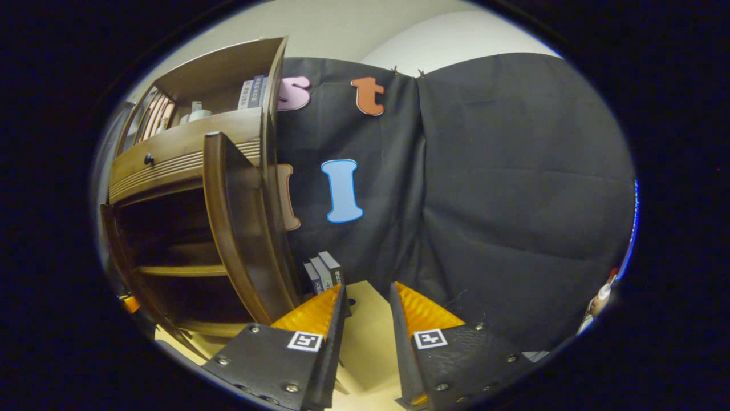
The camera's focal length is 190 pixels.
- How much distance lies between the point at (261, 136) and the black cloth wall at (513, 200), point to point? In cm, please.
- Straight-line distance, the point at (261, 136) to the black cloth wall at (513, 200): 78.0 centimeters.
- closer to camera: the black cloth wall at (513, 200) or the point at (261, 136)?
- Depth-wise, of the black cloth wall at (513, 200) and the point at (261, 136), the nearer is the point at (261, 136).
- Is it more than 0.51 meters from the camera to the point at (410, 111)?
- yes
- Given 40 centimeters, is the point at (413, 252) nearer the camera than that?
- no
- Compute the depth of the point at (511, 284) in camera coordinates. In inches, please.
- The range from the camera to the point at (511, 284) is 18.9 inches.
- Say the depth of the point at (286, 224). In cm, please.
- The distance between the lens and the point at (286, 224) is 64.1 centimeters.
